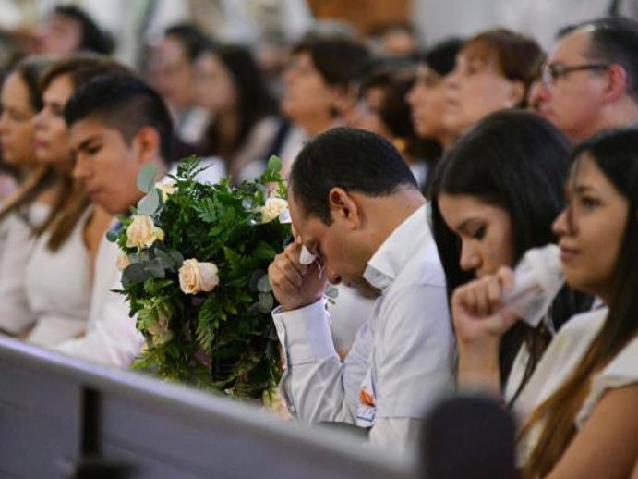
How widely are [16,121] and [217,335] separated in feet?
12.9

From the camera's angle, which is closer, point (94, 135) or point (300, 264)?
point (300, 264)

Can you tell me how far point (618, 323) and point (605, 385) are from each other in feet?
0.52

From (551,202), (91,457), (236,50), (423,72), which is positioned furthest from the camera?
(236,50)

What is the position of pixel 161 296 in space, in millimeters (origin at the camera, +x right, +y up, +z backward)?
(-305, -110, -6496)

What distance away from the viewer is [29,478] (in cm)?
542

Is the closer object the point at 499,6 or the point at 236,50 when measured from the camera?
the point at 236,50

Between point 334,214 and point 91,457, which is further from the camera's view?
point 334,214

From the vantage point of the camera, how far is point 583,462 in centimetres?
497

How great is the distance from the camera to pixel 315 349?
641 centimetres

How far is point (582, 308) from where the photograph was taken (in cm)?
624

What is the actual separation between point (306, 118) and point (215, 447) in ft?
29.0

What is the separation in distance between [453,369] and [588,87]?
2.43 metres

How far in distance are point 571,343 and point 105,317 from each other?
263cm

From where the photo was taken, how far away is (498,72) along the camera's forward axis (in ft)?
31.5

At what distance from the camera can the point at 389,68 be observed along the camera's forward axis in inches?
458

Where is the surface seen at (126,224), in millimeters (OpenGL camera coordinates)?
(-380, 30, -6652)

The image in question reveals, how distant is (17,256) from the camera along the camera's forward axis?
32.3ft

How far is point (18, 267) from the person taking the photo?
9.83m

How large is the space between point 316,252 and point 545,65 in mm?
2403

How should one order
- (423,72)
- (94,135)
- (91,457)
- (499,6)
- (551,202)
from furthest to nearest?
(499,6), (423,72), (94,135), (551,202), (91,457)

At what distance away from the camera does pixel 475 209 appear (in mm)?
5789

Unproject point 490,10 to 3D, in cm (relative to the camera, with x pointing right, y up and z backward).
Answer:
(110, 147, -2158)
